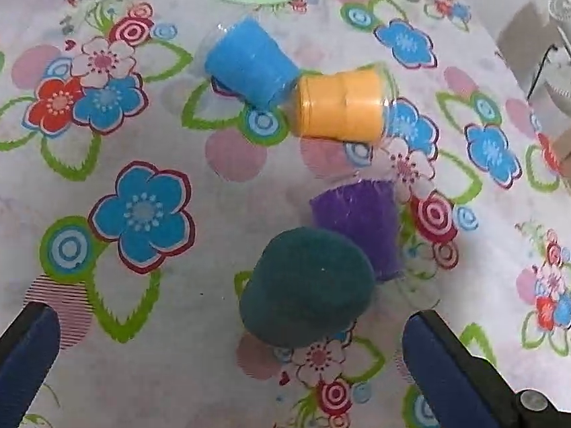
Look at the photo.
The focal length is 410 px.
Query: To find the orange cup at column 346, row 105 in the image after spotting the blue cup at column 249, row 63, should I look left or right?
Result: right
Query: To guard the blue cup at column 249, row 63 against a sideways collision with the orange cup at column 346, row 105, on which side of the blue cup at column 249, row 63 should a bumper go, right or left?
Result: right
